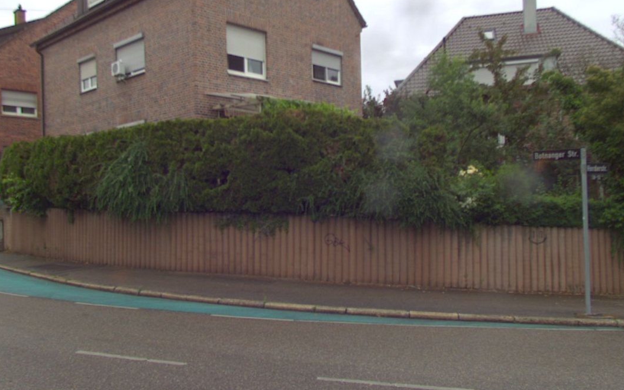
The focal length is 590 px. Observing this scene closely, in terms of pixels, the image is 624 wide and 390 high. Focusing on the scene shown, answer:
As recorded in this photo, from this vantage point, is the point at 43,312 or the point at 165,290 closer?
the point at 43,312

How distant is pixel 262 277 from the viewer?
48.9 ft

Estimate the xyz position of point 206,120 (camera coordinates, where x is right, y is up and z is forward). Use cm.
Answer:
(-329, 225, 1813)

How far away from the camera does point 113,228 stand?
55.0ft

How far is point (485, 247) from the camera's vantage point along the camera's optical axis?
14.4m

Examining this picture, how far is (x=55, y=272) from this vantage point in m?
15.9

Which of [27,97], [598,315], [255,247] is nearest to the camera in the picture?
[598,315]

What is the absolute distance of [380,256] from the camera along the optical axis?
14502 millimetres

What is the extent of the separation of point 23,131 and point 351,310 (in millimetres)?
24956

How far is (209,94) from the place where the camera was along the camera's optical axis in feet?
59.7

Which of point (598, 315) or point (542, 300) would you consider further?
point (542, 300)

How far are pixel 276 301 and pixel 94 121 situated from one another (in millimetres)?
13494

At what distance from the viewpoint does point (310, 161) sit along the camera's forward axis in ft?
46.8

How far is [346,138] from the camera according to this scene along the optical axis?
1422 cm

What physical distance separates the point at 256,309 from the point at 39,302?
14.3 feet

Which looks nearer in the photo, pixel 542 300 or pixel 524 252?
pixel 542 300

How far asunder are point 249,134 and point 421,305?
5963 mm

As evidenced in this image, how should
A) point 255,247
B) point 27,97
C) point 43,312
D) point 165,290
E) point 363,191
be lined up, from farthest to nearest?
point 27,97
point 255,247
point 363,191
point 165,290
point 43,312

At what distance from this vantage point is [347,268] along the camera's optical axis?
14.6 meters

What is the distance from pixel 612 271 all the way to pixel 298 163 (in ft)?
26.4

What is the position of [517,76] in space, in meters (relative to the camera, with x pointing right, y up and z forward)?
(9.56, 5.37, 28.46)

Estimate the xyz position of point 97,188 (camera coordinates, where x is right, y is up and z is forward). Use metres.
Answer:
(-6.05, 0.18, 16.28)

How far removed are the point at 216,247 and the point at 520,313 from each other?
779cm
